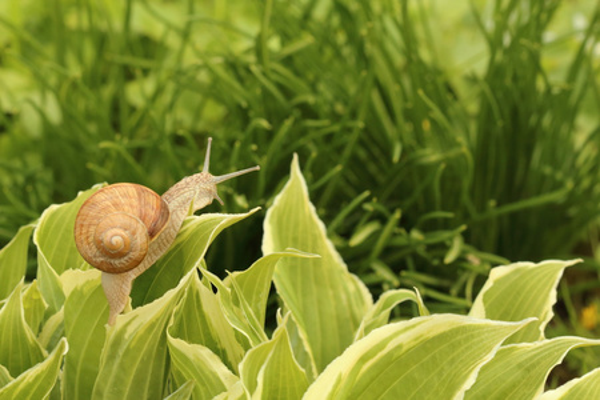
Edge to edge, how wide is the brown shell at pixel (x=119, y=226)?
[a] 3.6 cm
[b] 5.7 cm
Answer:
a
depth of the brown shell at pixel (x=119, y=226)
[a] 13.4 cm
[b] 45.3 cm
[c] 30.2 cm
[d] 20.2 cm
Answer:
b
